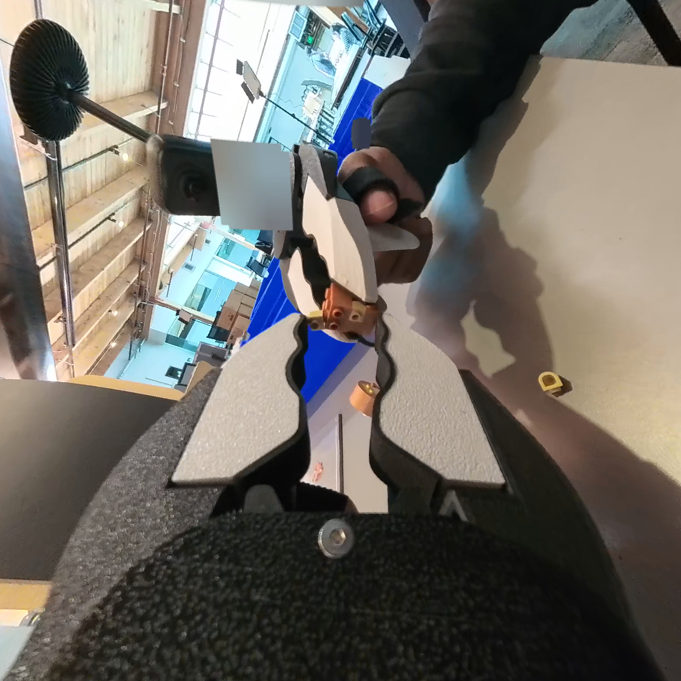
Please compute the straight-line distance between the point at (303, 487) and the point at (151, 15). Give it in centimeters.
639.2 cm
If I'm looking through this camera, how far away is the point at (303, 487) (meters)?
About 0.115 m.
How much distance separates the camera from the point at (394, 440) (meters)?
0.070 m.
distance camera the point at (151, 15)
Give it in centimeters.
It's about 393.4 cm away.
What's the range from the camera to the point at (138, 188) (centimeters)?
Close to 492.0 cm.
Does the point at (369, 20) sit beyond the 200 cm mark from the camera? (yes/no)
Yes.
